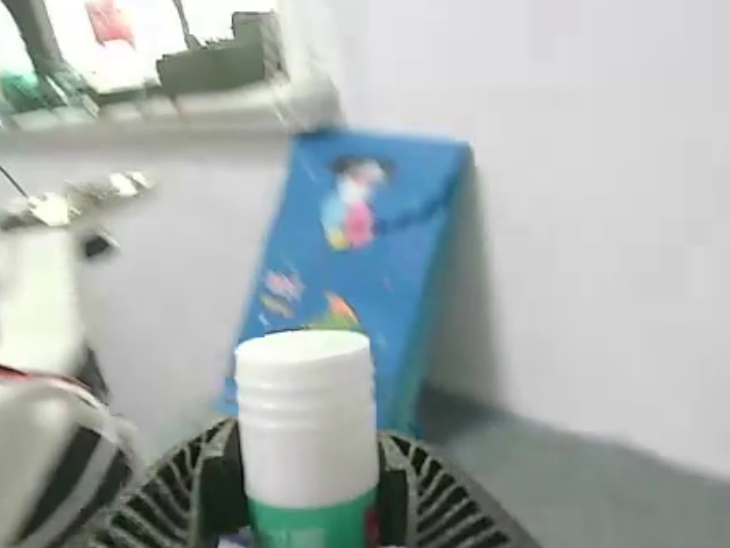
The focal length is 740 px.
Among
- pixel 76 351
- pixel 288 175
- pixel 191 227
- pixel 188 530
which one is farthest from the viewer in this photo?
pixel 191 227

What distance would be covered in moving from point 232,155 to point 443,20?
32.5 cm

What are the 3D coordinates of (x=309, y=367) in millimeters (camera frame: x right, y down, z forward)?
(-8, 14, 109)

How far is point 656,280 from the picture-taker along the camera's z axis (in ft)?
1.634

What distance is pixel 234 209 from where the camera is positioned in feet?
2.745

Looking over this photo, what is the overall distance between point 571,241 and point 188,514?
470 mm

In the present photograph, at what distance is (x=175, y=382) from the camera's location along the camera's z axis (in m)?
1.107

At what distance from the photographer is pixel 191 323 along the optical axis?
39.40 inches

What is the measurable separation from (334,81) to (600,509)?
1.336 ft

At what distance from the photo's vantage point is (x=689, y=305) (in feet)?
1.598

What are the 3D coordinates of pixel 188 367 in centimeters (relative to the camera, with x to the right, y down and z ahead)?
(-25.3, 13.4, 105.5)

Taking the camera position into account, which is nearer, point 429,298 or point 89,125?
point 429,298

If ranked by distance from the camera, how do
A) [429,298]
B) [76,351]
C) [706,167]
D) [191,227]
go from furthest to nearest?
[191,227] > [429,298] > [706,167] > [76,351]

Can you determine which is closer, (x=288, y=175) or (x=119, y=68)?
(x=288, y=175)

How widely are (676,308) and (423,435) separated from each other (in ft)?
0.742

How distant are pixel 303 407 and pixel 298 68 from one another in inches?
23.39

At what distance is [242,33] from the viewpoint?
755 millimetres

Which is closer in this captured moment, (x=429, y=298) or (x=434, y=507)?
(x=434, y=507)

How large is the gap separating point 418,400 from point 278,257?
182mm

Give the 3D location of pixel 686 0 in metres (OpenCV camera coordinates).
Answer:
(0.183, -0.156, 0.432)

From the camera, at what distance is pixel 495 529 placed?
9.7 cm

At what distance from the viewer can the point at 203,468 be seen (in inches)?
4.43

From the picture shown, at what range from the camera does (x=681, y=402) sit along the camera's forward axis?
51.3 cm
